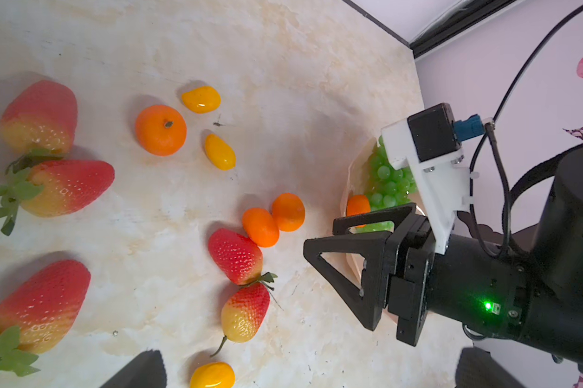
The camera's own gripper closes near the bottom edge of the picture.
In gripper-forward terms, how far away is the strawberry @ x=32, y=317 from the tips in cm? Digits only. 7.2
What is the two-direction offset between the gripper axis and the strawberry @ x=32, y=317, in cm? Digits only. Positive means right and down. (-16.3, 5.8)
